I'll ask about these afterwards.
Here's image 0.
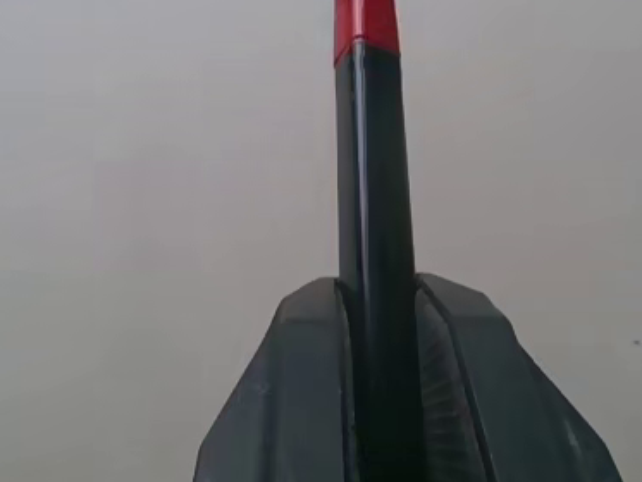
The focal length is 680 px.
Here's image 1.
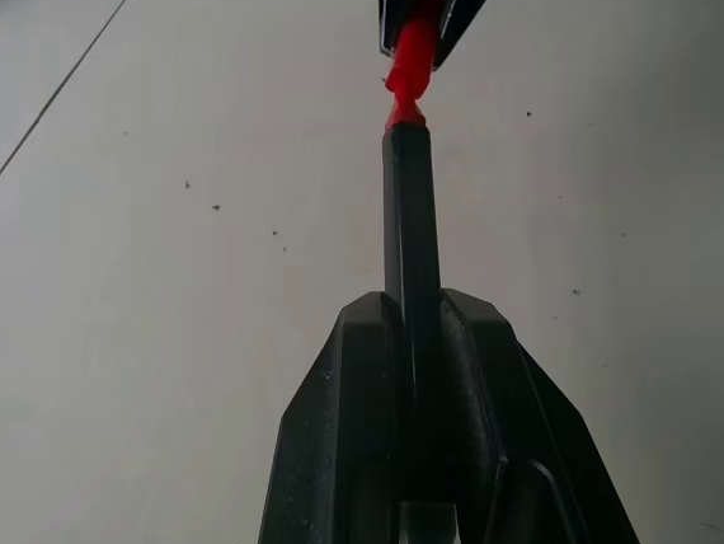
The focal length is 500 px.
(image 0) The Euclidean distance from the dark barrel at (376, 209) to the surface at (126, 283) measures 3.6 inches.
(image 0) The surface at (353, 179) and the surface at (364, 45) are 1.0 inches apart.
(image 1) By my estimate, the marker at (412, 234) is 3.6 inches from the camera.
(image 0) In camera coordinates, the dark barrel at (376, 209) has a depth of 3.8 inches.
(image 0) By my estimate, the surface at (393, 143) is 4.0 inches from the camera.
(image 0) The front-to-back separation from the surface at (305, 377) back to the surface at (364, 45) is 1.6 inches.
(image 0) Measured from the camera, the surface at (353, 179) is 3.9 inches away.
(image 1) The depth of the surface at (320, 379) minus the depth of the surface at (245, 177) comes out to -5.0 inches.
